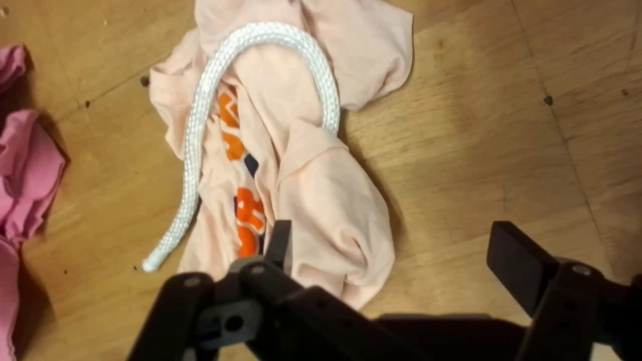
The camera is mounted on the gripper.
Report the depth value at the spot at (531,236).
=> 10 inches.
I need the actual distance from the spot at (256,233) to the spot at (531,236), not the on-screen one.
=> 8 inches.
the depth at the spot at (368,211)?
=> 10 inches.
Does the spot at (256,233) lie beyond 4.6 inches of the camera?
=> Yep.
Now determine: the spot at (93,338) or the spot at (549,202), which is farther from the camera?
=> The spot at (93,338).
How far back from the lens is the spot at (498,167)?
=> 10 inches.
